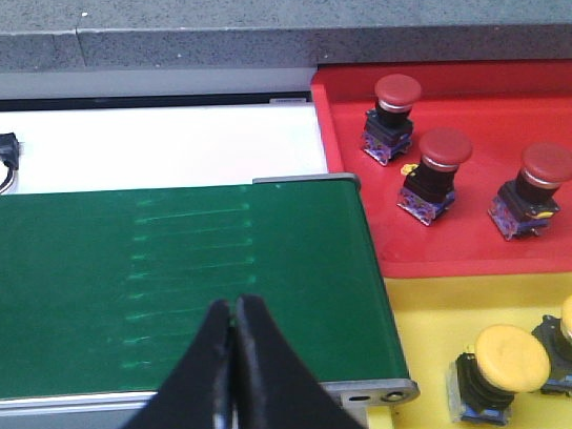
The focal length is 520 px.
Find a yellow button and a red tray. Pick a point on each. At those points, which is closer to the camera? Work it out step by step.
Yellow button: pixel (512, 361), depth ≈ 28.0 cm
Red tray: pixel (507, 104), depth ≈ 52.7 cm
Depths: 28.0 < 52.7
Answer: yellow button
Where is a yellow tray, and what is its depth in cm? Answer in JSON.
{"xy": [442, 313], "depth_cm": 38.0}
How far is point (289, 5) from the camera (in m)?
0.487
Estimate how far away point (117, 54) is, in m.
0.481
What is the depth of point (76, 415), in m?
0.291
